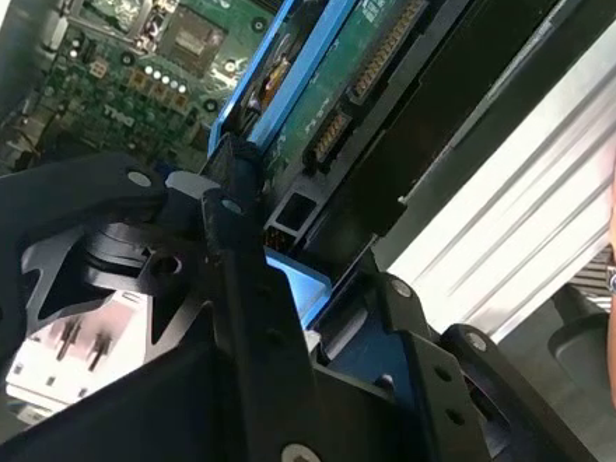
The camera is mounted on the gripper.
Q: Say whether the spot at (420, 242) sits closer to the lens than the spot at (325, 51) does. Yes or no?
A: no
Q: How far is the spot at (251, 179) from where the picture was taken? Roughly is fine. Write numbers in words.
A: one hundred thirty-nine millimetres
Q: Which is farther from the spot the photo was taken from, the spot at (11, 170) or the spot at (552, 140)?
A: the spot at (552, 140)
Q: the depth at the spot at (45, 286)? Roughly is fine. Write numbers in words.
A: ninety-three millimetres
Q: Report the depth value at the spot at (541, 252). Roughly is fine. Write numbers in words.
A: five hundred eighty-six millimetres
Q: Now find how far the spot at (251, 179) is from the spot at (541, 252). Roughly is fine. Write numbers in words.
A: five hundred thirteen millimetres
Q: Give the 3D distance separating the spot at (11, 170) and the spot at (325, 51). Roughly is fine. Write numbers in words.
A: three hundred six millimetres
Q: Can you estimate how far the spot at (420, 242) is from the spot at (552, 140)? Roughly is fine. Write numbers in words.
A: one hundred forty-nine millimetres
